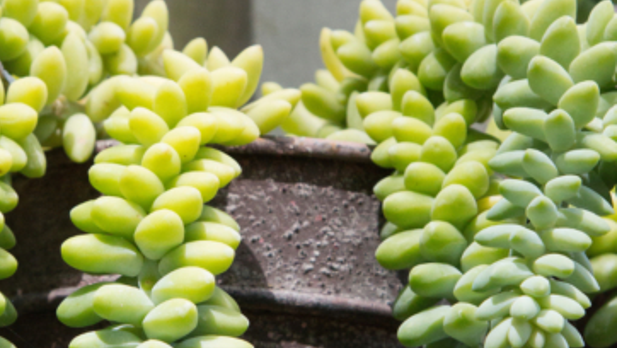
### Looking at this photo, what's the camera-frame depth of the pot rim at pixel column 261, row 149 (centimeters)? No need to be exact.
Approx. 38cm.

